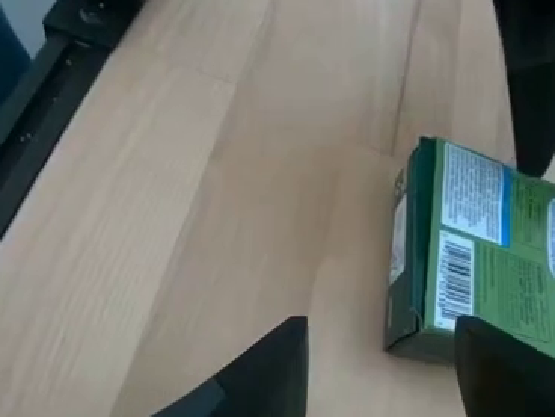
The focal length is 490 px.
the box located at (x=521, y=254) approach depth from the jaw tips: 0.058 m
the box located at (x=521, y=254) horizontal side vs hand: Right
